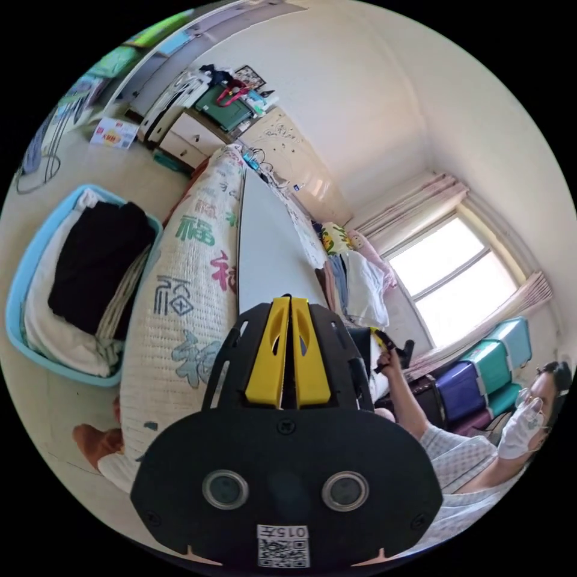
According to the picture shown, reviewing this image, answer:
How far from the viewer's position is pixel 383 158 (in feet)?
5.87

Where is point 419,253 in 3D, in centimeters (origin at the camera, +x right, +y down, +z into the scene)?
(189.9, -58.5, 200.9)

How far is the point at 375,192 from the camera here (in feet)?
7.52

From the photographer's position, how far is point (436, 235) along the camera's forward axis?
6.132 feet

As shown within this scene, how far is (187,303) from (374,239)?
2.52m

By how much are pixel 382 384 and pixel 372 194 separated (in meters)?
2.77

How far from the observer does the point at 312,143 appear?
5.195 feet

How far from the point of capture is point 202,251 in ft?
1.05

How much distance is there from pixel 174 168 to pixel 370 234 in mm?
2553

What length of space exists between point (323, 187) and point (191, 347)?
2542mm

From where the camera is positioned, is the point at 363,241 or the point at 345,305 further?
the point at 363,241

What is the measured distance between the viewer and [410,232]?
6.336 ft

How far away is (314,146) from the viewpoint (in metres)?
1.62

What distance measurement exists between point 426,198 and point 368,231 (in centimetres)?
110.0

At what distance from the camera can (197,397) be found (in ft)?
0.56

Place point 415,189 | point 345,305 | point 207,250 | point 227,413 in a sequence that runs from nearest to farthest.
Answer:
point 227,413
point 207,250
point 345,305
point 415,189

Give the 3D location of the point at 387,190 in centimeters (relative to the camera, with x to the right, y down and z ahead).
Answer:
(165.7, -175.1, 227.1)

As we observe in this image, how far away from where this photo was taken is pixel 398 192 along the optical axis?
2.12 m

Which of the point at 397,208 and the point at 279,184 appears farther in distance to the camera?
the point at 397,208

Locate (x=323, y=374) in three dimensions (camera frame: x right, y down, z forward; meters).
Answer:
(0.015, 0.035, 0.069)

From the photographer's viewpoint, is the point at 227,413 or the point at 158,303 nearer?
the point at 227,413

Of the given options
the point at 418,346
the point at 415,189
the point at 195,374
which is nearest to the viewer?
the point at 195,374

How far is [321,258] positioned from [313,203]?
4.467 ft
